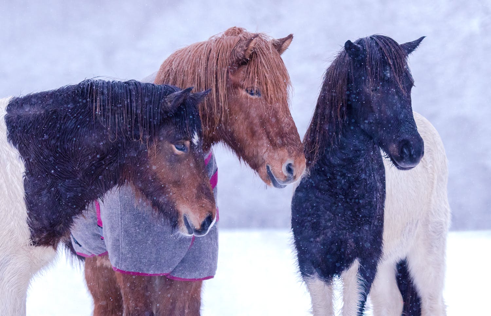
Input: How far does the camera sit from the grey horse blanket located at 146,235?
Output: roughly 2.36 m
